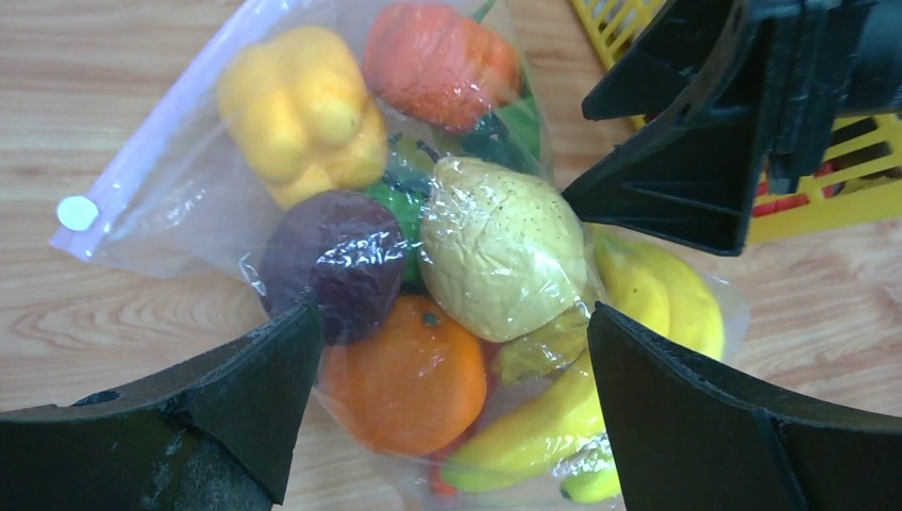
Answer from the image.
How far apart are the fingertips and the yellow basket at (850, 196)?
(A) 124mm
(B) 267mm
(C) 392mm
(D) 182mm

B

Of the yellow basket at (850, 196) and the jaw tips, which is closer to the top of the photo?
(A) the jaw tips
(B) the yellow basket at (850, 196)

B

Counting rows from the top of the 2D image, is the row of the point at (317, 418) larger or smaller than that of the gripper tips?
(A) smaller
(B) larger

B

